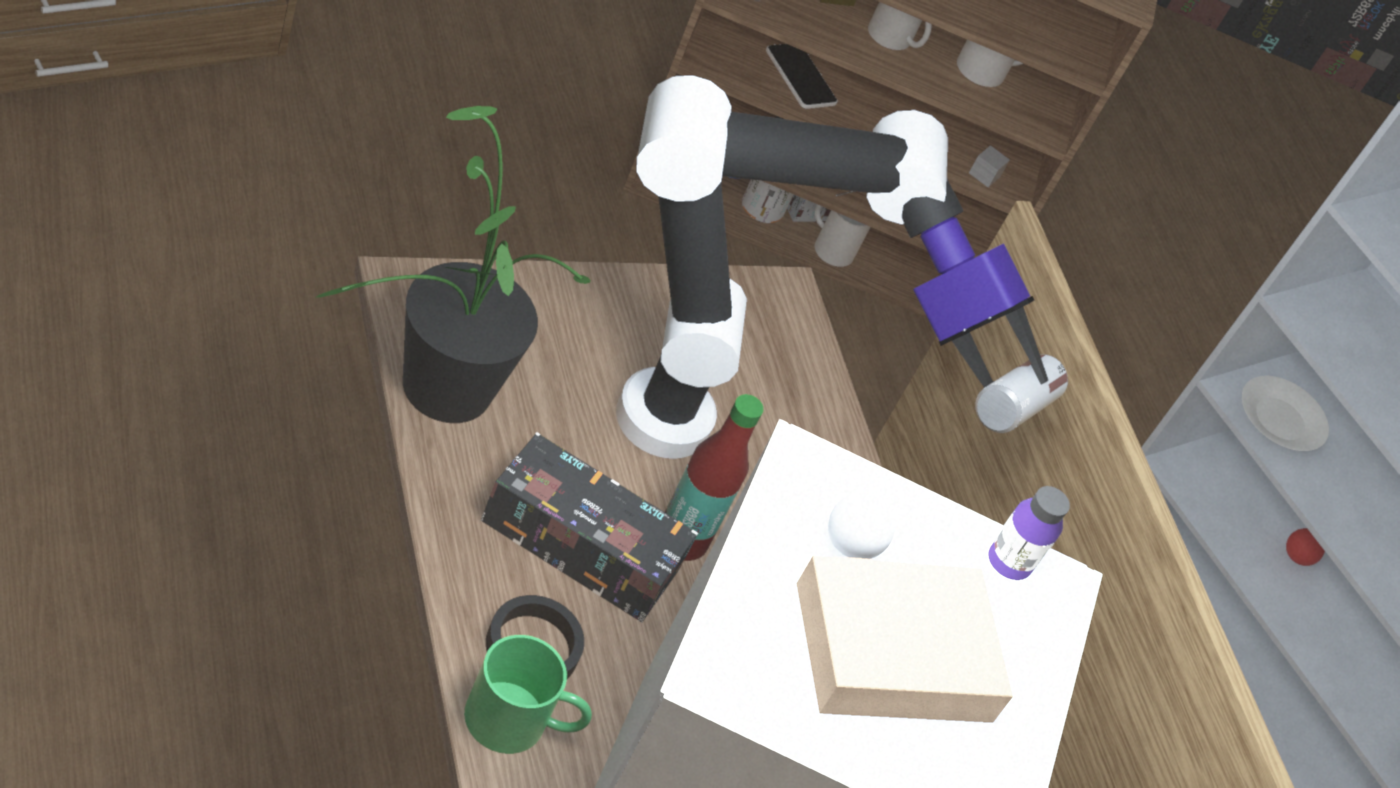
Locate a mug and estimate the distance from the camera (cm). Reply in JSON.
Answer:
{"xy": [524, 684], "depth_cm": 205.4}

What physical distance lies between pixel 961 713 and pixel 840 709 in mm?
103

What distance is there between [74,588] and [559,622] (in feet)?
3.80

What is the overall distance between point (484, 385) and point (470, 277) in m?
0.12

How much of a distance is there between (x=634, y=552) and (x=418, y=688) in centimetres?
103.1

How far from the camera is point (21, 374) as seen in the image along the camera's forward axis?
3196 millimetres

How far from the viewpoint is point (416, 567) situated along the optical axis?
2123 mm

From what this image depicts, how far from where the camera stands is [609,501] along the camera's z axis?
2.15 m

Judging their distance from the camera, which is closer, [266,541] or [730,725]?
[730,725]

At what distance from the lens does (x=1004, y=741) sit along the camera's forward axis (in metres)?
1.67

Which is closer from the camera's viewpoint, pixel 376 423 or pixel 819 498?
pixel 819 498

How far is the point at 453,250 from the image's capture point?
3.64 metres

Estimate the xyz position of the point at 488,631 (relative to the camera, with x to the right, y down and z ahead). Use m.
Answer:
(-0.212, 0.238, 2.079)

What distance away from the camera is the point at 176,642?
2982 millimetres

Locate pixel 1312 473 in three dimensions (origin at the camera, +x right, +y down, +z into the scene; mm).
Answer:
(973, 126, 3300)

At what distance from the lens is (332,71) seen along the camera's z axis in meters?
3.83

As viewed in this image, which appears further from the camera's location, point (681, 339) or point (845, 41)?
point (845, 41)

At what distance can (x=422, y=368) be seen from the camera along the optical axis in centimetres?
218.1
